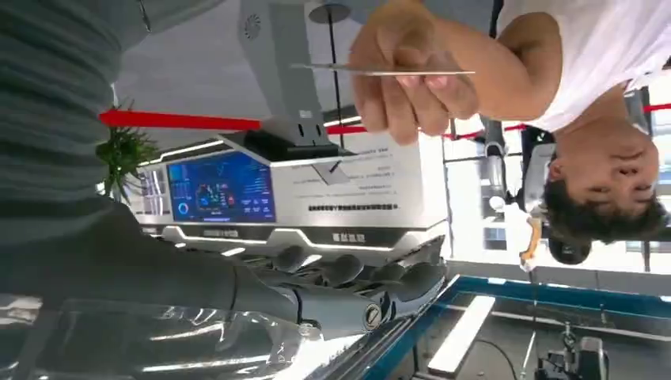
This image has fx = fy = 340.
<question>what's the gap in depth from the spot at pixel (286, 119) to the spot at pixel (312, 244)
No need to be exact.</question>
<answer>5.3 m.</answer>
<question>How much distance separates the camera from the spot at pixel (527, 176)? No need to be exact.</question>
<answer>1.7 m.</answer>
<question>Estimate how far the spot at pixel (312, 244) lies from the spot at pixel (527, 176) in the physical scene. No need to be exact.</question>
<answer>5.1 m.</answer>
